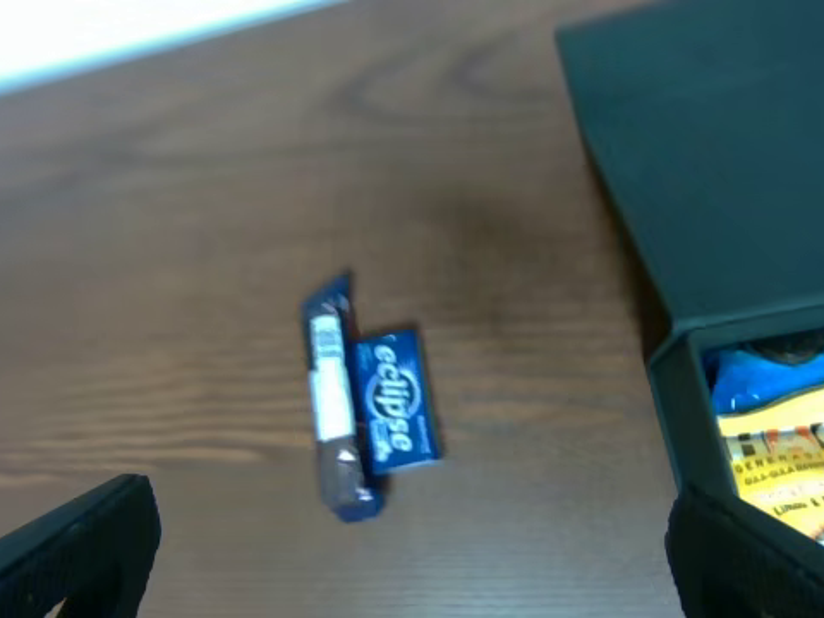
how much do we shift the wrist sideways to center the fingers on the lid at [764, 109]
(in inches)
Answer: 8.3 inches to the right
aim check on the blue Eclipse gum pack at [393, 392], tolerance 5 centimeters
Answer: nope
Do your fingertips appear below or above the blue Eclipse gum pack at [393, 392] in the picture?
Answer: below
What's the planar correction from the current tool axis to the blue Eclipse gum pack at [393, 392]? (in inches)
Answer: 0.3 inches to the left, 4.4 inches down
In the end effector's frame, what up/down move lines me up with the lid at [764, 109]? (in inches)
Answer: 1.4 inches up
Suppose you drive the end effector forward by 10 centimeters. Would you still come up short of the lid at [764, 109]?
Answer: yep
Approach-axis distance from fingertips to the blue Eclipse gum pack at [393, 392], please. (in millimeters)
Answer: 198 millimeters
